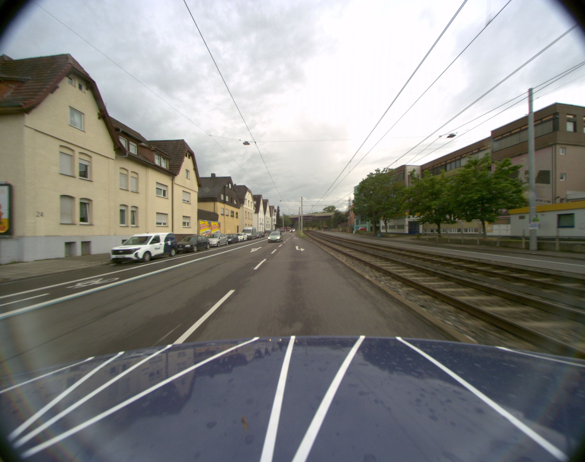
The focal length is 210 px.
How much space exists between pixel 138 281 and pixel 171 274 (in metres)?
1.26

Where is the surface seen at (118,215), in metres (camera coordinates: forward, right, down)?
(17.05, -14.58, -1.46)

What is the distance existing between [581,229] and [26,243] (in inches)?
1570

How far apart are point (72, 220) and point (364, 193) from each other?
1880 inches

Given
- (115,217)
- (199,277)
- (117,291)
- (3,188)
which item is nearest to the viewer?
(117,291)

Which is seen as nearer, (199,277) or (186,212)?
(199,277)

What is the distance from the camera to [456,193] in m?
21.1

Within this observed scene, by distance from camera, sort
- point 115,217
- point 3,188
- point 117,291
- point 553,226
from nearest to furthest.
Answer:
point 117,291, point 3,188, point 115,217, point 553,226

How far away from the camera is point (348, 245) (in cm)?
2403

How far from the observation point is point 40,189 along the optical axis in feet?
39.2

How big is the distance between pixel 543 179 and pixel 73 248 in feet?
159

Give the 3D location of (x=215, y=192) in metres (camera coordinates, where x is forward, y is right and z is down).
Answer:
(37.32, -14.16, -7.31)

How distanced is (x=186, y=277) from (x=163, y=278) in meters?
0.92

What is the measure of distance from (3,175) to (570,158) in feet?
172

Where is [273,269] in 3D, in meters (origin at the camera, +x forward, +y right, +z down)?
(9.20, -0.90, 1.60)

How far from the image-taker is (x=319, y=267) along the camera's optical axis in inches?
396

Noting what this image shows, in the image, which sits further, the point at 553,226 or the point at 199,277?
the point at 553,226

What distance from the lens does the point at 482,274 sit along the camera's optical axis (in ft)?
27.5

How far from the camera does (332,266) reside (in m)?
10.3

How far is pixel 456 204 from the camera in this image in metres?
21.0

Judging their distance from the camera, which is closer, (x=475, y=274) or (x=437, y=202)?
(x=475, y=274)

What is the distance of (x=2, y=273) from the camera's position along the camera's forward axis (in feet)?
30.8

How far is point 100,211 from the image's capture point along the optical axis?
50.7ft
